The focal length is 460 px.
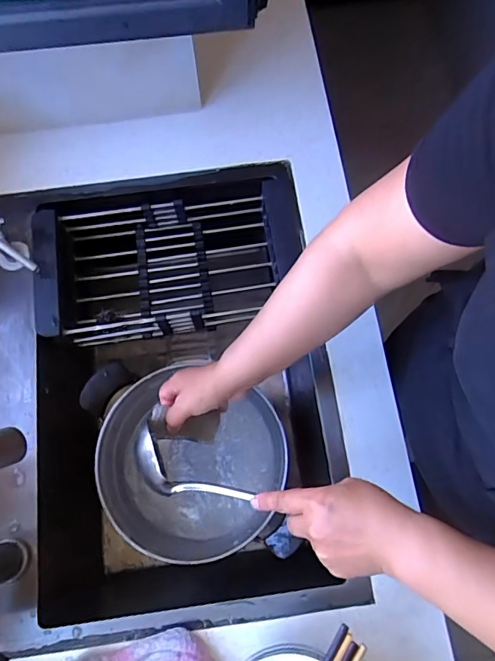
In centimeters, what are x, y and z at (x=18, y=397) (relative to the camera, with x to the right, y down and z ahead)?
(-29.4, 8.7, 59.7)

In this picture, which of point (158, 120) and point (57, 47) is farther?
point (158, 120)

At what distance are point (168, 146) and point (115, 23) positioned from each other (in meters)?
0.199

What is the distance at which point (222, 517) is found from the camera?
2.243ft

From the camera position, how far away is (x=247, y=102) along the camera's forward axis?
2.389 feet

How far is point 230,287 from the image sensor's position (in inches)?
28.49

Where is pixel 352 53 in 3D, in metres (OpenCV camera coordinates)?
(0.337, -0.889, 1.491)

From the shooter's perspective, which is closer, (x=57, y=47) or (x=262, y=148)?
(x=57, y=47)

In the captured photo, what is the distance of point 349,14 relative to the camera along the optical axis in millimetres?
1472

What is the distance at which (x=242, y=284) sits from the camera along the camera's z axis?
2.375ft

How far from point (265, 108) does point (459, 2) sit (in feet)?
3.968

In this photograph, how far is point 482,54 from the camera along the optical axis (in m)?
1.587

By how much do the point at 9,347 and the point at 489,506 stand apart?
574 mm

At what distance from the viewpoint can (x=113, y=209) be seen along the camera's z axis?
26.91 inches

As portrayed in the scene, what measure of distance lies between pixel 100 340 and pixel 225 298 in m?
0.196

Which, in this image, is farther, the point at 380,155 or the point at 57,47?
the point at 380,155

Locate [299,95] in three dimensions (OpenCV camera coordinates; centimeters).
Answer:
(8.2, -36.6, 72.6)

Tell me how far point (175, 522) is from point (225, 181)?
0.506 meters

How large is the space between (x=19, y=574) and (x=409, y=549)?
424mm

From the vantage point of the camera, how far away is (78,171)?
26.85 inches

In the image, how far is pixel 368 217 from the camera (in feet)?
1.281

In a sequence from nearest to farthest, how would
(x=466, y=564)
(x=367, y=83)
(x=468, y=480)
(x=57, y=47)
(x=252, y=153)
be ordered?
(x=466, y=564) → (x=468, y=480) → (x=57, y=47) → (x=252, y=153) → (x=367, y=83)

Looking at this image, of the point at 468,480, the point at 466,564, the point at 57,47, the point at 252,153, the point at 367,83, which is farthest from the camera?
the point at 367,83
